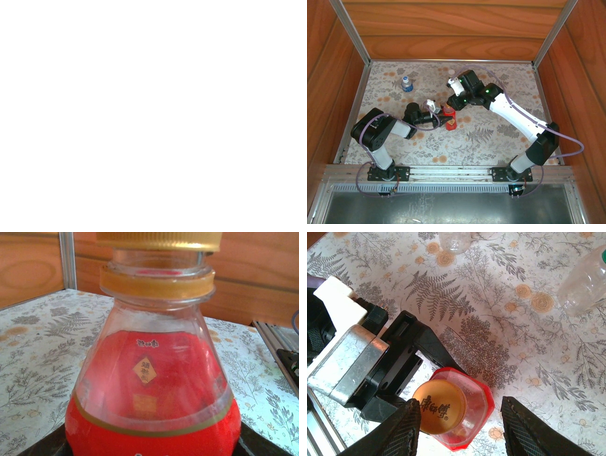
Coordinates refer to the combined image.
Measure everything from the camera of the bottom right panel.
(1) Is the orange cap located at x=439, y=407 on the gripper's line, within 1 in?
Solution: yep
